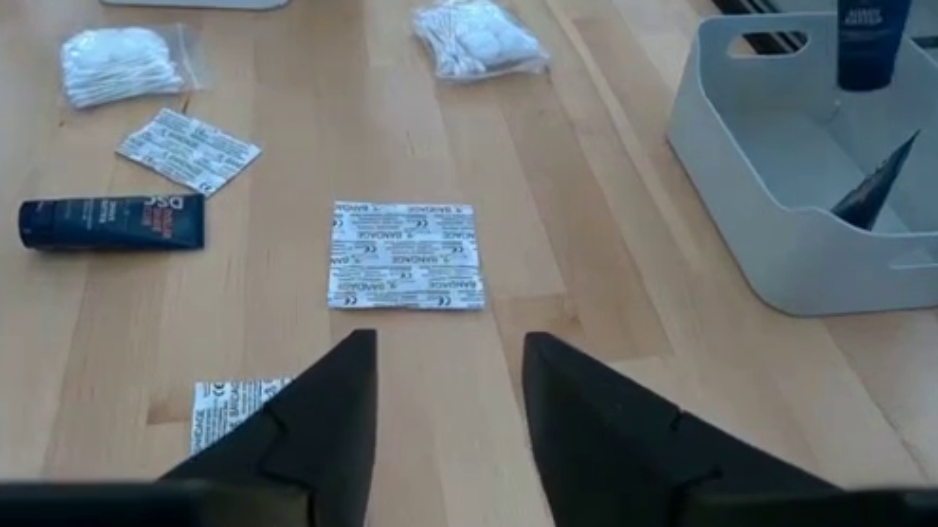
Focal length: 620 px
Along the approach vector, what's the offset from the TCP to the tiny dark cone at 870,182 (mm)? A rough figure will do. 197 mm
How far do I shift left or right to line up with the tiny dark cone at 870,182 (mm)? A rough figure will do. 221 mm right
